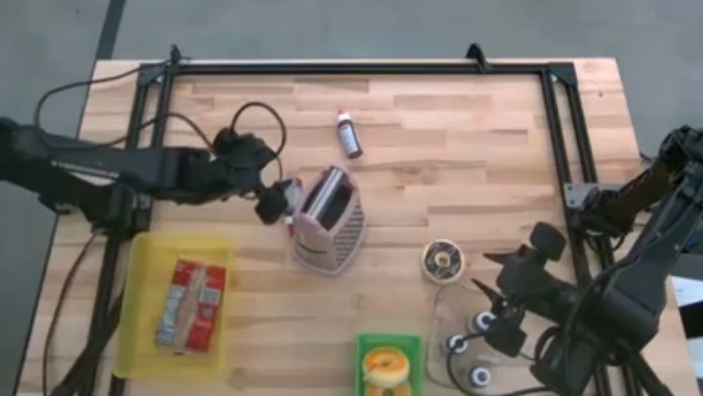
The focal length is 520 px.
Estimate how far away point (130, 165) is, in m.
0.742
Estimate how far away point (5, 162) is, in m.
0.679
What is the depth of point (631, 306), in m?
0.562
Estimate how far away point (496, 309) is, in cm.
71.8
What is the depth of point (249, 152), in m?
0.851
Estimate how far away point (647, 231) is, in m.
0.609
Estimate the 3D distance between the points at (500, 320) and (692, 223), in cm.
26.2
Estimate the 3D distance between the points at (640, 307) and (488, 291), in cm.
22.1
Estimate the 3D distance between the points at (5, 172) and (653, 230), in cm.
82.1
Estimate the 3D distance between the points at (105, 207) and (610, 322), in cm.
77.8
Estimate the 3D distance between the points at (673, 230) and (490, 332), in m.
0.260
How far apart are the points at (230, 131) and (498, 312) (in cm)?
52.8
